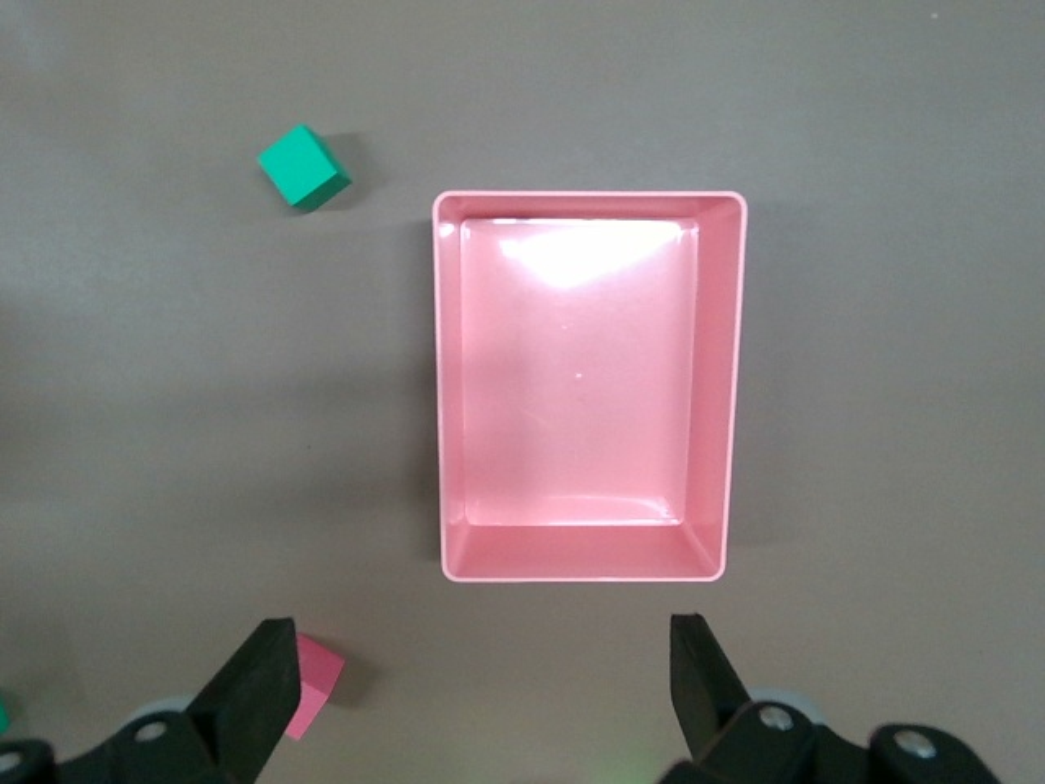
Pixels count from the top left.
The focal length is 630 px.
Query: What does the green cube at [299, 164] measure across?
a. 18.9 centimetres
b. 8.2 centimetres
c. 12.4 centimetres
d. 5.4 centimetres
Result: d
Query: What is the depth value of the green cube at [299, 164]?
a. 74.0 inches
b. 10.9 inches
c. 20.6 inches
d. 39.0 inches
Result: c
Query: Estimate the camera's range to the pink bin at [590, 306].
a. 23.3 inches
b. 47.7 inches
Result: a
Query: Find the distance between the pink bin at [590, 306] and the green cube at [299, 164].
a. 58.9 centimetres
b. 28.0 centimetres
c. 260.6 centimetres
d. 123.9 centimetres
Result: b
